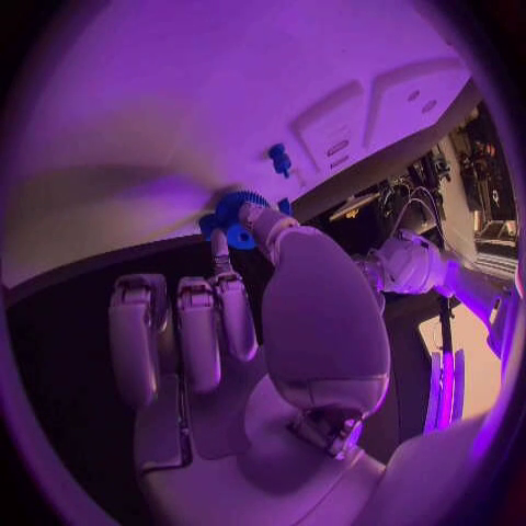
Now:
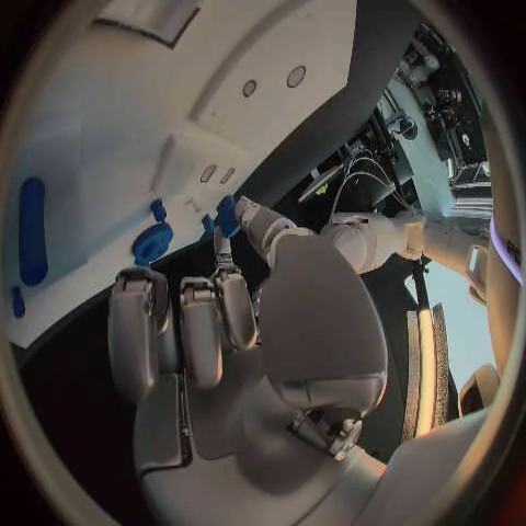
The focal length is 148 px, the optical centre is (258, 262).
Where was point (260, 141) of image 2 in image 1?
[371, 143]
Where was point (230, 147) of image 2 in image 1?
[361, 134]
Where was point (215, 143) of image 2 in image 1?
[360, 120]
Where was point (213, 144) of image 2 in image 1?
[359, 120]
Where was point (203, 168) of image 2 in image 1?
[338, 139]
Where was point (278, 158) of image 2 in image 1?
[361, 167]
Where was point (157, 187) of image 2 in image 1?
[304, 125]
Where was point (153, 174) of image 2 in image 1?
[310, 106]
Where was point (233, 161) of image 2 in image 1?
[349, 150]
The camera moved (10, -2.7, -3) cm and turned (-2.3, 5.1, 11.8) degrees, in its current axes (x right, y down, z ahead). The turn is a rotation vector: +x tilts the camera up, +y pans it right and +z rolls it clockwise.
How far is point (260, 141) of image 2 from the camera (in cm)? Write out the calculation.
Match in image 1: (371, 143)
Lens distortion: too large to triangulate
Depth by eye ≈ 16.6 cm
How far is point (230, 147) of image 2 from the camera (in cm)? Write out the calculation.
Match in image 1: (361, 134)
Lens distortion: too large to triangulate
Depth by eye ≈ 14.0 cm
